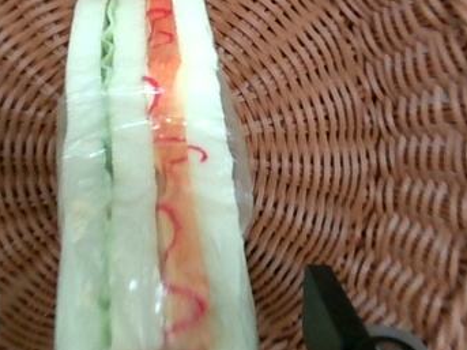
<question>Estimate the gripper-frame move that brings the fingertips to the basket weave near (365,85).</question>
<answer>Go 89 mm to the right, 49 mm up and 78 mm forward.</answer>
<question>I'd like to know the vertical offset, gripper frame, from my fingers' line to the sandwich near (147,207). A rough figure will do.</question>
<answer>I'd say 29 mm up.</answer>
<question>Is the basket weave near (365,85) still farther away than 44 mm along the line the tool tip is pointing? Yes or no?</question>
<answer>Yes</answer>
